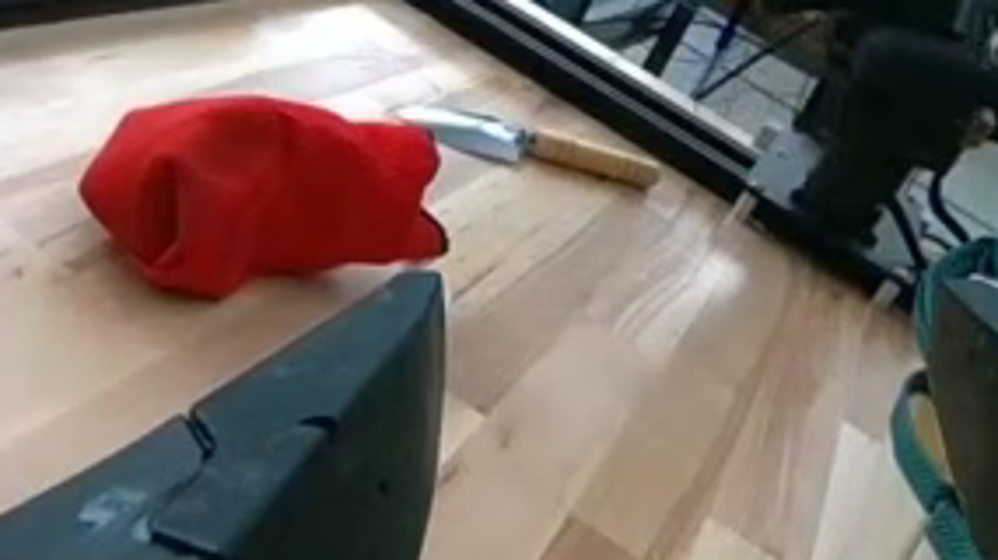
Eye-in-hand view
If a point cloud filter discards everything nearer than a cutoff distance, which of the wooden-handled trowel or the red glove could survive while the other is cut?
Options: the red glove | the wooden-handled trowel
the wooden-handled trowel
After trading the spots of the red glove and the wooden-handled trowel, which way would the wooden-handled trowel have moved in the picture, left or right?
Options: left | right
left
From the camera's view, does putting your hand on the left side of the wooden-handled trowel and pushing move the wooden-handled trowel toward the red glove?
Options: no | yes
no
